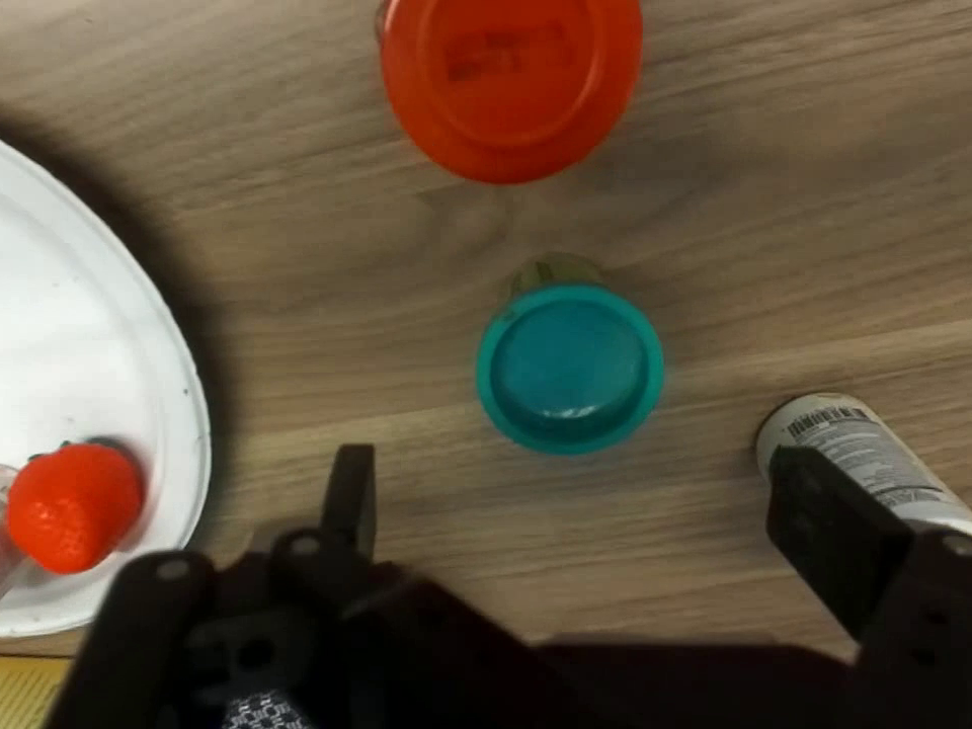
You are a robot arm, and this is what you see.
Now find how far the white bottle at 869,457 is from the green-lidded jar at 571,370. I need it in mm. Number only.
93
What's the minimum gripper opening that fits around the green-lidded jar at 571,370 in mm? Number only.
51
